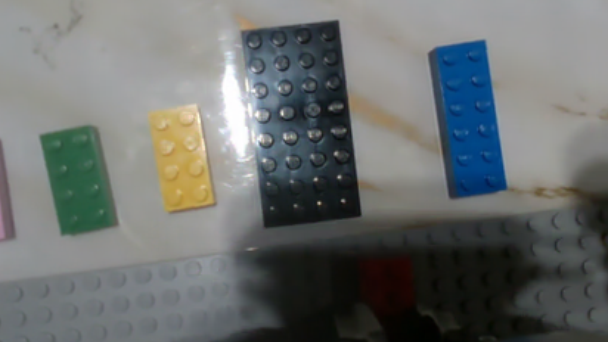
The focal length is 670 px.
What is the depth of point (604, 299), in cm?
22.1
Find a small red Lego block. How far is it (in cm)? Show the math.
Position in the image: (388, 294)
Endpoints: (384, 258), (389, 315)
Size in pixels = sqrt((389 - 384)^2 + (315 - 258)^2) = 57 px
Actual size: about 1.9 cm
Distance = focal length * actual size / size in pixels = 670 * 1.9 / 57 = 22.3 cm
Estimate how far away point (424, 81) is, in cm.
22.0
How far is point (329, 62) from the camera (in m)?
0.214
